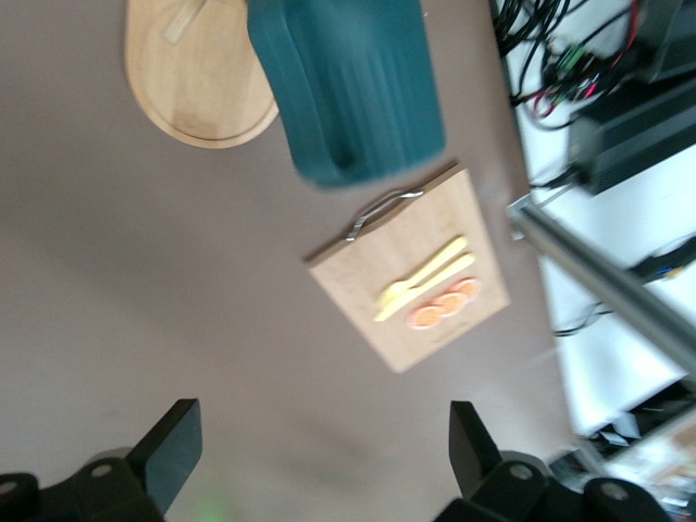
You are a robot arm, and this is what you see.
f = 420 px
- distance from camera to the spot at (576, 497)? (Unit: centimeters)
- approx. 10.1cm
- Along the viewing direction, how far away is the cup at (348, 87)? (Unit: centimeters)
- approx. 17.5cm
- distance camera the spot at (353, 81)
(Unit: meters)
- approx. 0.174m
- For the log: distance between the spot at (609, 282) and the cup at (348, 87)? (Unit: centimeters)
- approx. 46.1cm
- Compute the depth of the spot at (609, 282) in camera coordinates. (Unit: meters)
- approx. 0.502m
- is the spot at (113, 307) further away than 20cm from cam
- yes
